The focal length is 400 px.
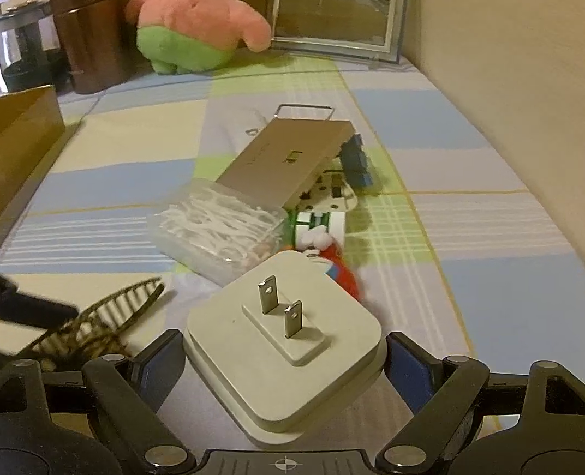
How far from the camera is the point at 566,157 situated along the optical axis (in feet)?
0.865

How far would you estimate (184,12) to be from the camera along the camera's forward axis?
0.471 metres

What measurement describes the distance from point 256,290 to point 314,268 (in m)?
0.022

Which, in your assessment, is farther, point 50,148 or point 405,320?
point 50,148

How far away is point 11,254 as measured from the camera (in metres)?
0.281

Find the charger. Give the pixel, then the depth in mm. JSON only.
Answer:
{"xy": [282, 343], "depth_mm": 118}

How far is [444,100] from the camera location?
1.471 feet

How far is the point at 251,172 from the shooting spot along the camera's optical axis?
300mm

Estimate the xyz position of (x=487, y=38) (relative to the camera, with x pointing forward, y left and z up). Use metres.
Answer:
(0.348, -0.200, 0.203)

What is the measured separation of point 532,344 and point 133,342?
23.4cm

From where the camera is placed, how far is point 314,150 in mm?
284

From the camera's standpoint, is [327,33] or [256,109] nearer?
[256,109]

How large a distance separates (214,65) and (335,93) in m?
0.187

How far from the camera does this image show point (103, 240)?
290mm

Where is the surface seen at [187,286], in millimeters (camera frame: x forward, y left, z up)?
(253, 67, -31)

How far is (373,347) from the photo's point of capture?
11.8 cm

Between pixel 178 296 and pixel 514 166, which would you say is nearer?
pixel 178 296

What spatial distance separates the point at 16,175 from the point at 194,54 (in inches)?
11.38
